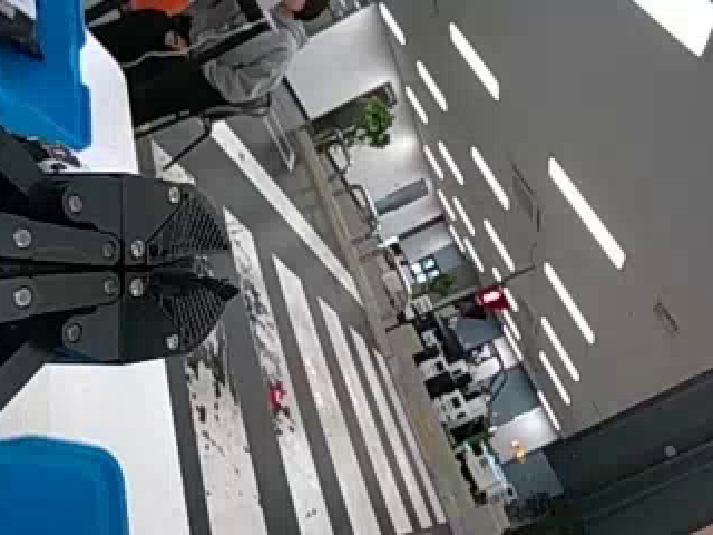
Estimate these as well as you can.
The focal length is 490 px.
Compare the depth of point (578, 188) and point (598, 146); which is closer to the camera? Reply in plain English.

Point (598, 146) is nearer.

Guess how far point (707, 299) is from the lens. In meters, please. Reply in plain English.

Its depth is about 3.14m.

If I'm looking through this camera, how far away is point (333, 388), in meters? Reply in plain English.

3.87m.

How far back from the lens is point (598, 139), in meters? Reply in plain English.

I'd estimate 3.65m.

What's the camera depth reading for point (391, 293), in meters? Reply in plain English.

The camera is 7.69m from point (391, 293).

From this vantage point, how far off is point (317, 148), in meters? Reply in plain English.

It's 7.49m away.

Give an estimate of the distance between point (391, 293) and point (598, 146). In meters, please. Reply in plain English.

I get 4.43m.

Estimate the real-world distance between point (598, 139) and point (333, 388). In meters, please. Reply in plain English.

roughly 2.86m

